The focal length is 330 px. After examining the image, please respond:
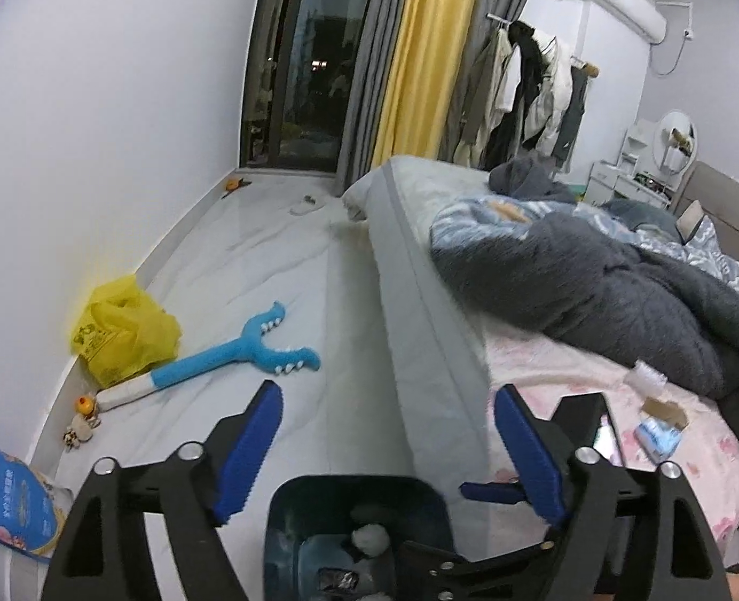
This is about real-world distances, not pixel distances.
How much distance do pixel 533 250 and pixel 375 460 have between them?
0.56m

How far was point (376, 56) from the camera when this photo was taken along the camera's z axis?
146.7 cm

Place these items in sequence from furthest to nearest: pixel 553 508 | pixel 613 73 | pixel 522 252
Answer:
pixel 613 73 > pixel 522 252 > pixel 553 508

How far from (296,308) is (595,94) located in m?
2.56

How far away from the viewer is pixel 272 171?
2.08m

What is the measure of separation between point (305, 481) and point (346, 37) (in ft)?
7.95

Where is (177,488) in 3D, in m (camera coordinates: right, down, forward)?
(-0.050, 0.048, 0.064)

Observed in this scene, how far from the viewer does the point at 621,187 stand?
69.84 inches

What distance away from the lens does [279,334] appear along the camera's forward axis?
3.125ft

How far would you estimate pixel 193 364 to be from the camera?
2.480 feet

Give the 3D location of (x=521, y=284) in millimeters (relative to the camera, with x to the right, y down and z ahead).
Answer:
(173, -18, 348)

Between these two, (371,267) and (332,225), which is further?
(332,225)

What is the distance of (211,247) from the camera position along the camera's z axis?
1.30 m

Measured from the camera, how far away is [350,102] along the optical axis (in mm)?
1623

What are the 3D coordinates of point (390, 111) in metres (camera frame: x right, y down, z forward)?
(0.107, -1.095, 1.686)

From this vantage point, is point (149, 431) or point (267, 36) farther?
point (267, 36)

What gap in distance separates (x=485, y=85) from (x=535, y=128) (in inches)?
21.83

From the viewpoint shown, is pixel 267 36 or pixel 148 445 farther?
pixel 267 36

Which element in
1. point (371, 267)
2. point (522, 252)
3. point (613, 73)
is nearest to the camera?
point (522, 252)

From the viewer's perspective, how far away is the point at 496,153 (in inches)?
68.79

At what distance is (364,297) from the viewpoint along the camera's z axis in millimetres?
1155

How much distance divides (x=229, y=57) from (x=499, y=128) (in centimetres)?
162.2

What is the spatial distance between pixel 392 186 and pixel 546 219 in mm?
665
